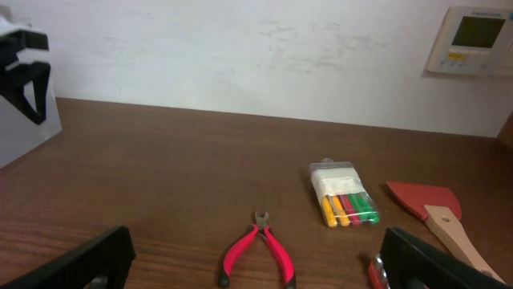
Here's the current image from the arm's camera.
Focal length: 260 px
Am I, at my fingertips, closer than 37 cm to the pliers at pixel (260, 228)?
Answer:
Yes
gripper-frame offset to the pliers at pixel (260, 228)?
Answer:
0.7 cm to the right; 14.9 cm down; 16.9 cm forward
